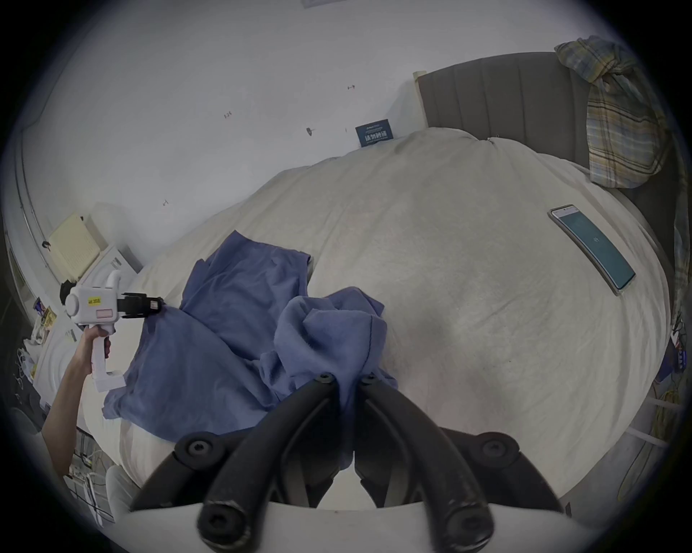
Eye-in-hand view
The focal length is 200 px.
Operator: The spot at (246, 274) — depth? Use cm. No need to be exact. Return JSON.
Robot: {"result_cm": 32}
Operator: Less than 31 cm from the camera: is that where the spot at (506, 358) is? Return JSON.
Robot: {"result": true}
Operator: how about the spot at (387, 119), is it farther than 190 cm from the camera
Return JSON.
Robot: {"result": false}
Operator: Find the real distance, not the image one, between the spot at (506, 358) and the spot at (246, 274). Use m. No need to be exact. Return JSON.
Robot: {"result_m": 0.37}
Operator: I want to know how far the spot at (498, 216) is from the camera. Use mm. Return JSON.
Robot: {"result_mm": 227}
